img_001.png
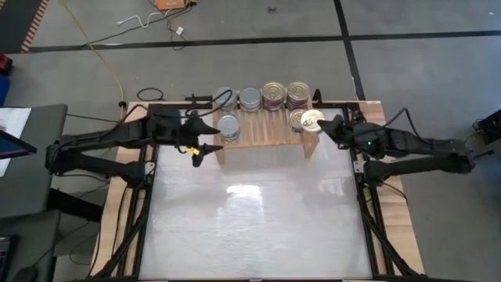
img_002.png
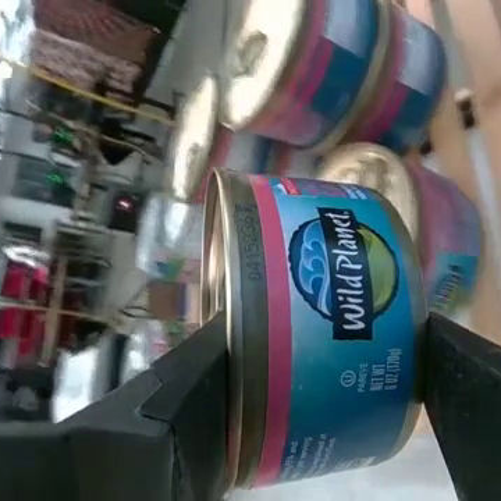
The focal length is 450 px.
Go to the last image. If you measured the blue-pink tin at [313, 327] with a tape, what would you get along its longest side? about 6.8 centimetres
